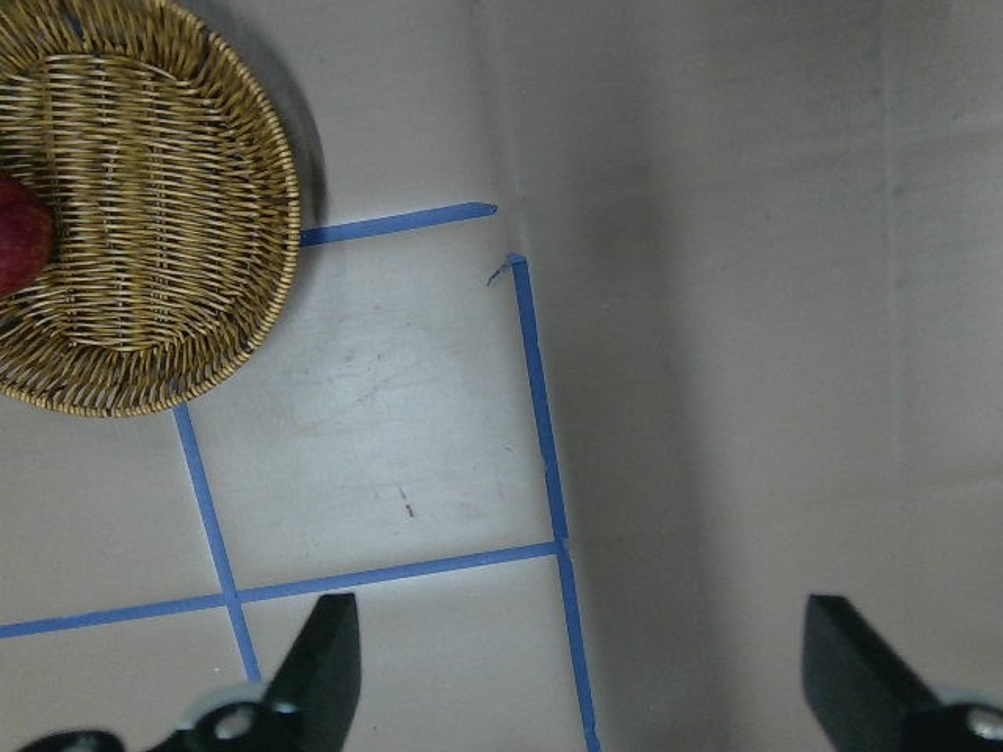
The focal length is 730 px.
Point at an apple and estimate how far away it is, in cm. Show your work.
Pixel: (25, 218)
Opposite edges: (26, 188), (26, 287)
Size in pixels = 287 - 188 = 99 px
Real size ~ 5.6 cm
Distance = focal length * real size / size in pixels = 730 * 5.6 / 99 = 41.3 cm
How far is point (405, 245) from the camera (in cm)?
45.4
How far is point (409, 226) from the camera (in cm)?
45.2
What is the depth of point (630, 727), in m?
0.533
